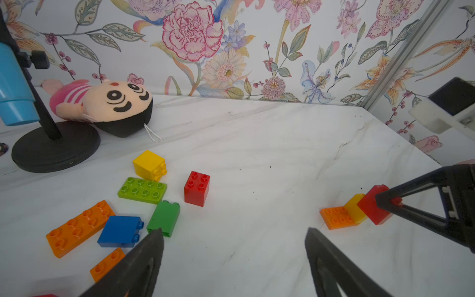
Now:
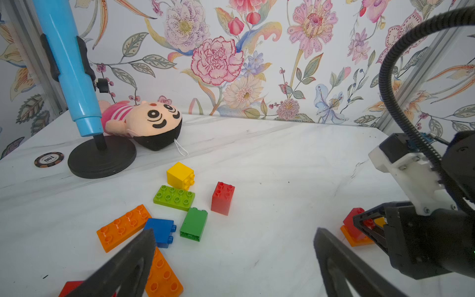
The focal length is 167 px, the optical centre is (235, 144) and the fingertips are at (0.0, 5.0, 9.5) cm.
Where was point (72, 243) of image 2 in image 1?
[16, 250]
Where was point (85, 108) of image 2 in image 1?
[6, 88]
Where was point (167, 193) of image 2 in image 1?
[134, 186]
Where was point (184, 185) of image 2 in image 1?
[154, 176]
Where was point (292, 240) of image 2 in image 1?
[271, 228]
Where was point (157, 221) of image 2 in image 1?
[120, 219]
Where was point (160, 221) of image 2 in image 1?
[124, 218]
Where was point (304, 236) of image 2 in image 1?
[283, 224]
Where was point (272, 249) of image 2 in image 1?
[249, 240]
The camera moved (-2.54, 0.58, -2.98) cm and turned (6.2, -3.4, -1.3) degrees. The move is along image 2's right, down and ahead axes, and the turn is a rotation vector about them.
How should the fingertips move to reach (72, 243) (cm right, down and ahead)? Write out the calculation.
In image 1: (16, 250)
Lens distortion: small
With the camera's turn undone = (16, 250) rotated by (-6.2, 3.4, 1.3) degrees = (24, 263)
Parallax in x = 24 − 72 = -48 px
Pixels from centre = 24 − 235 = -211 px
Depth = (focal length × move right − pixels from centre × move ahead) / parallax = (167 × (-2.54) − (-211) × (-2.98)) / (-48) = (-424.18 − 628.78) / (-48) = -1052.96 / (-48) = 21.9 cm
Right of the camera ≈ -21.5 cm
Down from the camera ≈ 12.2 cm
From the fingertips = (right, down, depth) − fingertips = (-21.5, 12.2, 21.9) − (0.0, 5.0, 9.5) = (-21.5, 7.2, 12.4) cm
Between the fingers? no
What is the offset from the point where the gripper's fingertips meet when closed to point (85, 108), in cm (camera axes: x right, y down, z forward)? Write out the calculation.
In image 1: (6, 88)
Lens distortion: small
With the camera's turn undone = (6, 88) rotated by (-6.2, 3.4, 1.3) degrees = (39, 106)
Parallax in x = 39 − 85 = -46 px
Pixels from centre = 39 − 235 = -196 px
Depth = (focal length × move right − pixels from centre × move ahead) / parallax = (167 × (-2.54) − (-196) × (-2.98)) / (-46) = (-424.18 − 584.08) / (-46) = -1008.26 / (-46) = 21.9 cm
Right of the camera ≈ -19.7 cm
Down from the camera ≈ -4.5 cm
From the fingertips = (right, down, depth) − fingertips = (-19.7, -4.5, 21.9) − (0.0, 5.0, 9.5) = (-19.7, -9.5, 12.4) cm
Between the fingers? no
